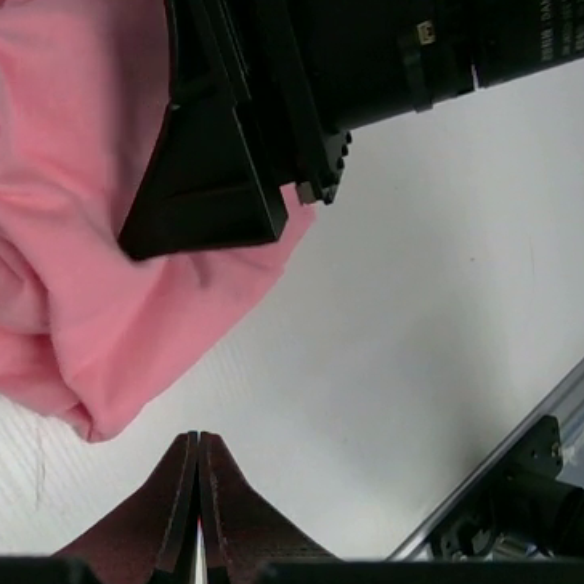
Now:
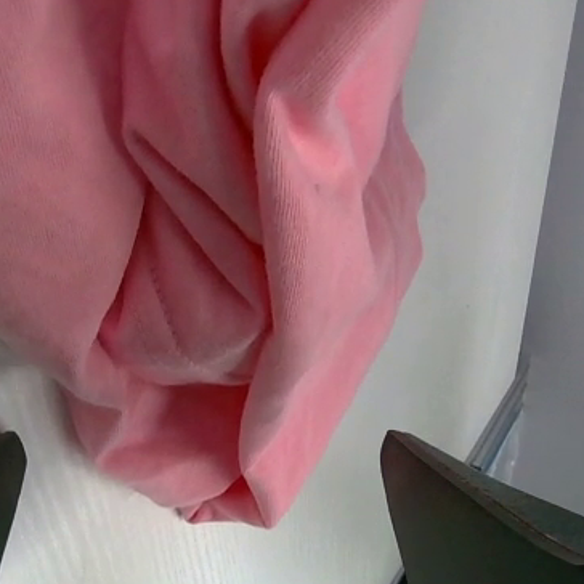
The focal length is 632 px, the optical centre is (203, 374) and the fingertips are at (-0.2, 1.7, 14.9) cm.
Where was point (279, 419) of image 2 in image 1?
[67, 348]
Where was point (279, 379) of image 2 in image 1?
[56, 321]
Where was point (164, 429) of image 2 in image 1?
[34, 365]
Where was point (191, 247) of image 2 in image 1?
out of view
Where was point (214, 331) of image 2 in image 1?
[6, 291]
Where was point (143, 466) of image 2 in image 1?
[18, 385]
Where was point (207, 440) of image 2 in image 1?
[53, 370]
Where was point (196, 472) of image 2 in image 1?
[51, 390]
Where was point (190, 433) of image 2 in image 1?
[45, 367]
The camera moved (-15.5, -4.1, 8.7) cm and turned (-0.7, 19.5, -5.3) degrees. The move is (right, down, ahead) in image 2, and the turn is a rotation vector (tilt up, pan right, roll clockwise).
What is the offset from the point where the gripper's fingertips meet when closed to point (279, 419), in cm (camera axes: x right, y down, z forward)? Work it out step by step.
In image 1: (67, 348)
Lens distortion: small
Without the rotation = (67, 348) rotated by (0.7, -19.5, 5.3) degrees = (-182, 310)
Shift in x = -182 − 279 = -461 px
Pixels from centre = -182 − 203 = -385 px
Depth = (focal length × move right − pixels from centre × move ahead) ÷ shift = (632 × (-15.5) − (-385) × 8.7) ÷ (-461) = (-9796 − (-3349.5)) ÷ (-461) = -6446.5 ÷ (-461) = 14.0 cm
Right of the camera = (x − centre x) × depth ÷ focal length = (279 − 203) × 14.0 ÷ 632 = 1.7 cm
Down from the camera = (y − centre y) × depth ÷ focal length = (419 − 374) × 14.0 ÷ 632 = 1.0 cm
Offset = (right, down, depth) − fingertips = (1.7, 1.0, 14.0) − (-0.2, 1.7, 14.9) = (1.9, -0.7, -0.9) cm
Between the fingers? maybe
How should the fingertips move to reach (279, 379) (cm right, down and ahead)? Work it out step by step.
In image 1: (56, 321)
Lens distortion: small
Without the rotation = (56, 321) rotated by (0.7, -19.5, 5.3) degrees = (-194, 278)
Shift in x = -194 − 279 = -473 px
Pixels from centre = -194 − 203 = -397 px
Depth = (focal length × move right − pixels from centre × move ahead) ÷ shift = (632 × (-15.5) − (-397) × 8.7) ÷ (-473) = (-9796 − (-3453.9)) ÷ (-473) = -6342.1 ÷ (-473) = 13.4 cm
Right of the camera = (x − centre x) × depth ÷ focal length = (279 − 203) × 13.4 ÷ 632 = 1.6 cm
Down from the camera = (y − centre y) × depth ÷ focal length = (379 − 374) × 13.4 ÷ 632 = 0.1 cm
Offset = (right, down, depth) − fingertips = (1.6, 0.1, 13.4) − (-0.2, 1.7, 14.9) = (1.8, -1.6, -1.5) cm
Between the fingers? no
